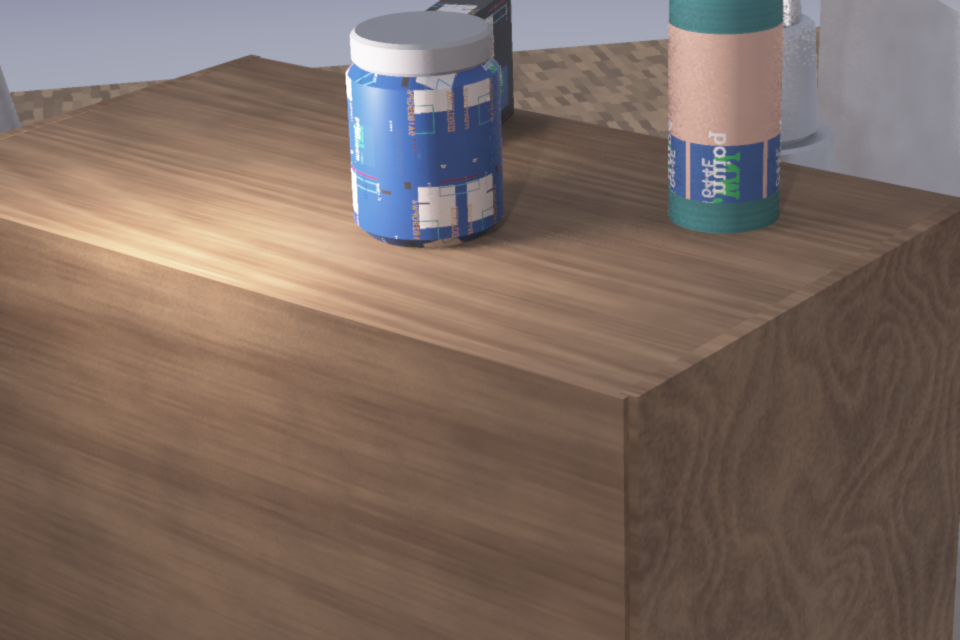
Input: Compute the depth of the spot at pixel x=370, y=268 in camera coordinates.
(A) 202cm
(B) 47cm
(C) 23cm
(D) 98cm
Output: (D) 98cm
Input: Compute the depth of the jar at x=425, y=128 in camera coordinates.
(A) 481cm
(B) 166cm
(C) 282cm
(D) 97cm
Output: (D) 97cm
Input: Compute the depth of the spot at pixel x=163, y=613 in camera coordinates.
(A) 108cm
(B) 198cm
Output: (A) 108cm
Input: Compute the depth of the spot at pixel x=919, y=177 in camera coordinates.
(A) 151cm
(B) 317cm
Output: (A) 151cm
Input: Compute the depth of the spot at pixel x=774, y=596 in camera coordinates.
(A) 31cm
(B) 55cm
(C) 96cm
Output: (C) 96cm
